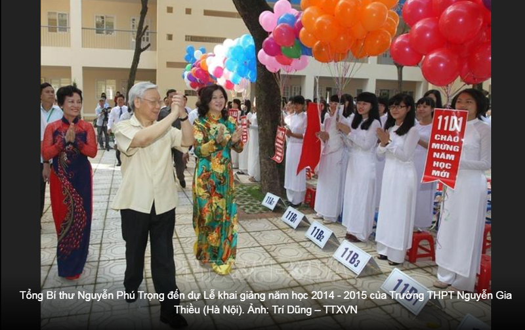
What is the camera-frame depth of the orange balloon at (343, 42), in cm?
434.8
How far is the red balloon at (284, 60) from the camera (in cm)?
528.1
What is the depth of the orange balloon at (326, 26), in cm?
416.4
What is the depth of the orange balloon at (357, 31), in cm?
423.8
